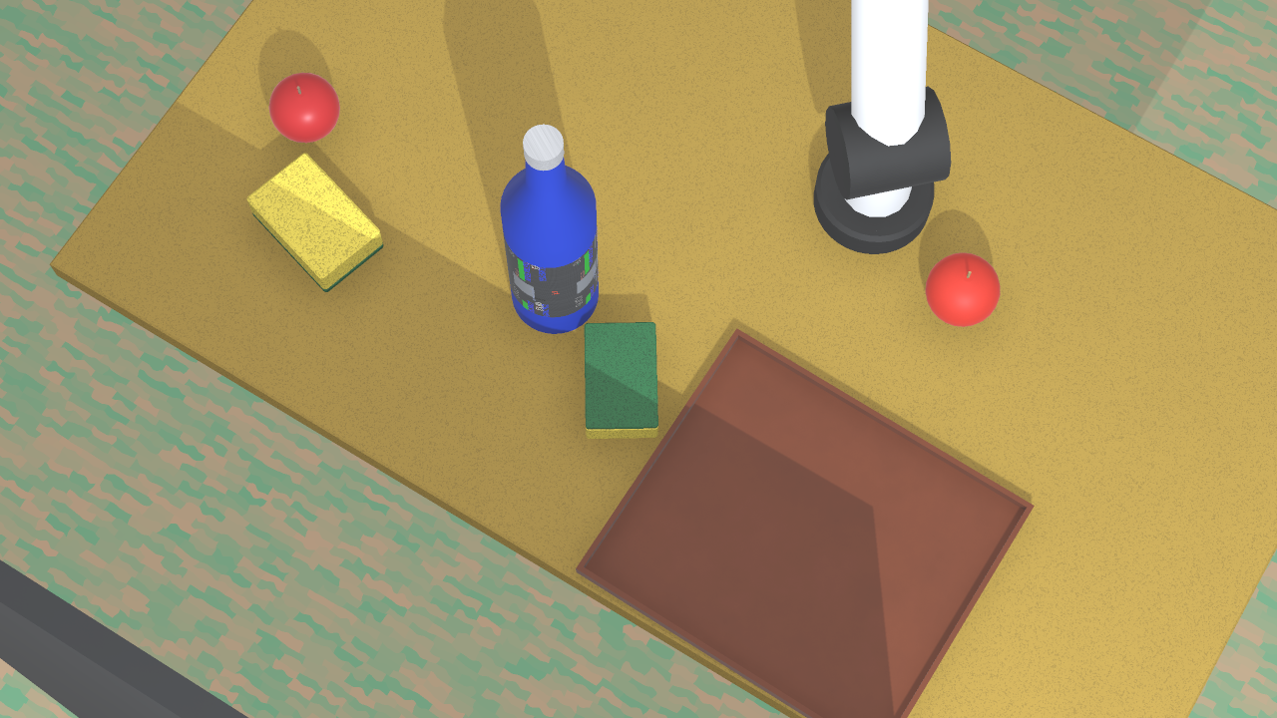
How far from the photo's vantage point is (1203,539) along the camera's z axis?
1.781 metres

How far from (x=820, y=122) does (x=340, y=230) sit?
17.34 inches

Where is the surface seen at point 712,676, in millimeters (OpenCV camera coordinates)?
(93, 396, 2647)

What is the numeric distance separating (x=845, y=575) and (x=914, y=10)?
1.540 ft

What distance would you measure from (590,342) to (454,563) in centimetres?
95.3

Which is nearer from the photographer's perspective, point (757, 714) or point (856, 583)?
point (856, 583)

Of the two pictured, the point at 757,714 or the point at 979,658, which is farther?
the point at 757,714

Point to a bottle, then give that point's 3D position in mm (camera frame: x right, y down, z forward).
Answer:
[551,237], at (-68, -95, 1655)

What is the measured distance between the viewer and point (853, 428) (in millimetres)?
1809

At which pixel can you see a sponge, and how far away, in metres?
[315,221], 1.836 metres

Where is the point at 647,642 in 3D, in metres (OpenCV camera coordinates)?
(0.012, 0.356, 2.661)

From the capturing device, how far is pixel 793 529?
1778 mm

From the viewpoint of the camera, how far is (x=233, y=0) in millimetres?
2968

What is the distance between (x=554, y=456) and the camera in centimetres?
180.2

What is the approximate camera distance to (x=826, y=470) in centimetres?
179.6

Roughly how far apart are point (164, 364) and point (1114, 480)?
4.677 ft

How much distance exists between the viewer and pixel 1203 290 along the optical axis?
1858 millimetres

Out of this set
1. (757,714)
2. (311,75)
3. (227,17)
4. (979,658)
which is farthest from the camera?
(227,17)

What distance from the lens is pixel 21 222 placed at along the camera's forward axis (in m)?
2.850
